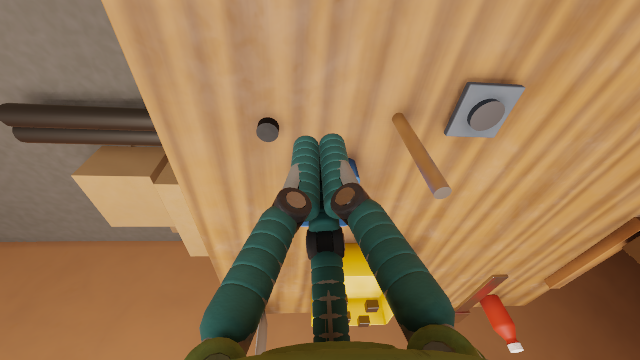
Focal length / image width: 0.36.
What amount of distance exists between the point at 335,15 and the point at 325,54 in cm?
3.7

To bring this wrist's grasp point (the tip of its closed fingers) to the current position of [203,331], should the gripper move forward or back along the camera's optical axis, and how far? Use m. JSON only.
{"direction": "back", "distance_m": 0.072}

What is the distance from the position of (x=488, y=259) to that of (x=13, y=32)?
1.79m

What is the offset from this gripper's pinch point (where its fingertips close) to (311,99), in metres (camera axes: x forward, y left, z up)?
(0.174, 0.011, 0.089)

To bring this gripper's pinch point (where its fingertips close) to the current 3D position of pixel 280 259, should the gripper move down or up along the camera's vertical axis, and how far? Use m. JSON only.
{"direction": "down", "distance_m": 0.034}

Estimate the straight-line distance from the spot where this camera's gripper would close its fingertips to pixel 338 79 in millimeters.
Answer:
194

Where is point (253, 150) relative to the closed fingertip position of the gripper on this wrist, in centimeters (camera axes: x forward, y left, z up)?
(22.0, 9.4, 3.2)

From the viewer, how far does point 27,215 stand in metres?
1.62

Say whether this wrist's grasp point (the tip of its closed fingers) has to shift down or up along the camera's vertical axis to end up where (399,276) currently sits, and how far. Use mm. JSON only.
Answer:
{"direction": "down", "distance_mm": 34}

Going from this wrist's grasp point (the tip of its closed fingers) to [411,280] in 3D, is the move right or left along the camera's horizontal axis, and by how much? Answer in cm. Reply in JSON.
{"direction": "right", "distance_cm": 2.2}

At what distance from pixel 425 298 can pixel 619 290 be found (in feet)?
9.75

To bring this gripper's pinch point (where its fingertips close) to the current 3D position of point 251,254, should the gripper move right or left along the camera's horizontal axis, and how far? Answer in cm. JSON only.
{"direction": "left", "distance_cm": 2.0}

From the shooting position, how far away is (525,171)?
0.41 meters

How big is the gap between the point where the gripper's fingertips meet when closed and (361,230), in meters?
0.06

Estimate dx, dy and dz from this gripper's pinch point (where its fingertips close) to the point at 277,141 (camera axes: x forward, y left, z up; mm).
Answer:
(212, 59, 43)

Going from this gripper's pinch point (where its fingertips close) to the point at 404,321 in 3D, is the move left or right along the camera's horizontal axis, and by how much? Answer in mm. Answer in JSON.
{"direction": "right", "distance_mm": 20}

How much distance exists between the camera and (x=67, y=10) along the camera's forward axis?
0.92m

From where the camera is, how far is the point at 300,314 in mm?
1571

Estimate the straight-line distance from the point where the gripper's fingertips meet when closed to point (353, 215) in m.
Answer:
0.05

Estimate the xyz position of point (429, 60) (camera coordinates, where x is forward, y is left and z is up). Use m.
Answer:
(0.281, -0.124, 0.135)
